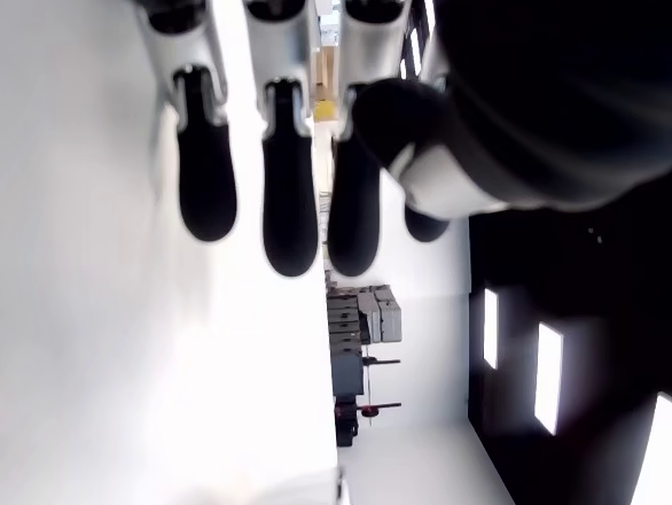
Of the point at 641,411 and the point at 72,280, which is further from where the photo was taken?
the point at 641,411

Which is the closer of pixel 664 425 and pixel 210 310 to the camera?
pixel 210 310

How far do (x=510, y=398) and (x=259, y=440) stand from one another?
3210 millimetres

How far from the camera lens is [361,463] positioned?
3136 millimetres

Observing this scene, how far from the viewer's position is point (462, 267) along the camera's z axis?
11.116 feet

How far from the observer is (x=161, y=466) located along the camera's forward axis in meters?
0.086

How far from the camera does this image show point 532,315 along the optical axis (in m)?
2.896

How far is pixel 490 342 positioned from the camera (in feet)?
10.600

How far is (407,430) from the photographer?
11.251 feet

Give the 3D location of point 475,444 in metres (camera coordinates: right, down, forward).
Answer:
(1.028, 1.421, 3.213)

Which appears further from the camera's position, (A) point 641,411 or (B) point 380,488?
(B) point 380,488

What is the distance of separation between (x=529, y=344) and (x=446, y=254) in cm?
90.5

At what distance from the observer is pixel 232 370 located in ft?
0.515

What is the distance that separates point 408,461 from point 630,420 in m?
1.725

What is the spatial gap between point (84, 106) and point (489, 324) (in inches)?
134.99

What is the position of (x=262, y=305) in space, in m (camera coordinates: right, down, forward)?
(-0.034, 0.025, 0.221)

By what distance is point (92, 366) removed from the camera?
0.209 feet

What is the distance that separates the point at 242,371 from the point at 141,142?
110 millimetres

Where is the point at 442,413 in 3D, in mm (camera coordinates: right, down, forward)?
(825, 1256, 3519)

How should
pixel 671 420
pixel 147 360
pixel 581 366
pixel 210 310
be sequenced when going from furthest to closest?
1. pixel 581 366
2. pixel 671 420
3. pixel 210 310
4. pixel 147 360

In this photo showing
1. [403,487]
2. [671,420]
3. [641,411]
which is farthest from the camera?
[403,487]

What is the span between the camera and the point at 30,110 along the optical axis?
4.7cm

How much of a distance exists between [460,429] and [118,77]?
146.77 inches
